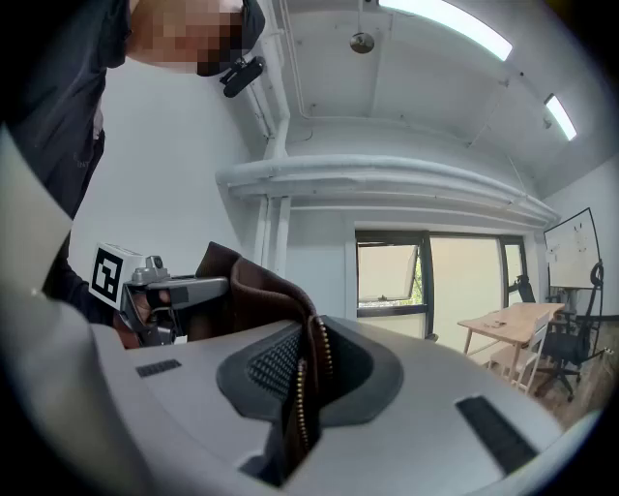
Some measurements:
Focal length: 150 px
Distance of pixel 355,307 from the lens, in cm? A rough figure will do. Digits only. 121
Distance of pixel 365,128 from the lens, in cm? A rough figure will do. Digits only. 147
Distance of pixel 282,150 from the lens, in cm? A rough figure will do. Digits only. 102
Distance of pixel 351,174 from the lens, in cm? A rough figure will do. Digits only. 107
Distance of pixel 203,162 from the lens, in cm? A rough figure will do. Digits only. 84
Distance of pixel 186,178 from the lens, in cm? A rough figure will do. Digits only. 72
